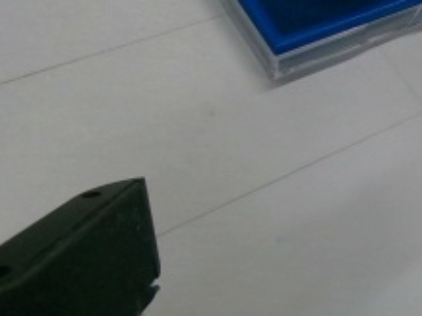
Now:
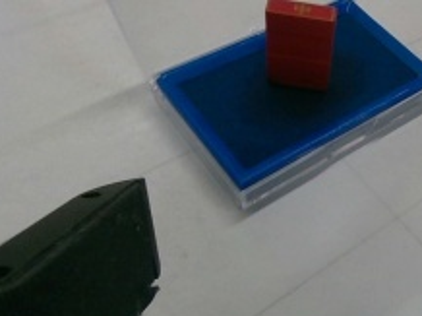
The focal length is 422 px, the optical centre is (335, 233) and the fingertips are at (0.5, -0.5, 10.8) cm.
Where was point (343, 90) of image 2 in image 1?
out of view
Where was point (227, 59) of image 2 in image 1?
out of view
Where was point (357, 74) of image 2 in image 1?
out of view
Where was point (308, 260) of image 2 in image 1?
[334, 137]
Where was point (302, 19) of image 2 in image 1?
out of view
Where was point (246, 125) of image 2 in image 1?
out of view
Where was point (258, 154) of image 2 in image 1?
[296, 21]
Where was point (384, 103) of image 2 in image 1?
out of view
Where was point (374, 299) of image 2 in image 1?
[394, 182]
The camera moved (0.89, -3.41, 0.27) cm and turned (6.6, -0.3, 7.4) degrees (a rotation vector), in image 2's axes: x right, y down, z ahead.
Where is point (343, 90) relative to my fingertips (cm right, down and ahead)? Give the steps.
In image 1: out of view, so can't triangulate
Depth by eye ~ 22.8 cm
Right of the camera = (x - centre x) * depth / focal length = (343 - 335) * 22.8 / 422 = 0.4 cm
Down from the camera = (y - centre y) * depth / focal length = (90 - 233) * 22.8 / 422 = -7.7 cm
From the fingertips = (right, down, depth) - fingertips = (0.4, -7.7, 22.8) - (0.5, -0.5, 10.8) = (-0.1, -7.2, 12.0) cm
Between the fingers? no
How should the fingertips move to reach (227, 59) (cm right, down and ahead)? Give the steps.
In image 1: out of view, so can't triangulate
Depth by eye ~ 23.0 cm
Right of the camera = (x - centre x) * depth / focal length = (227 - 335) * 23.0 / 422 = -5.9 cm
Down from the camera = (y - centre y) * depth / focal length = (59 - 233) * 23.0 / 422 = -9.5 cm
From the fingertips = (right, down, depth) - fingertips = (-5.9, -9.5, 23.0) - (0.5, -0.5, 10.8) = (-6.4, -9.0, 12.2) cm
Between the fingers? no
